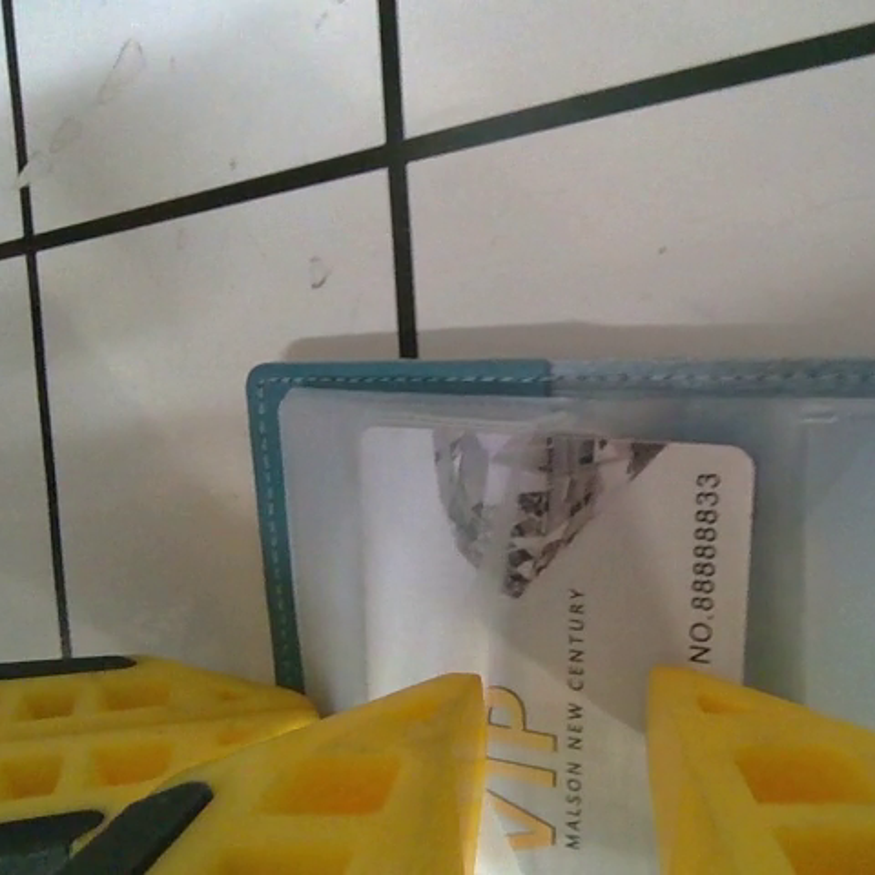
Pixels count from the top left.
From the hand's current position, the white VIP card located at (666,529) is to the right.
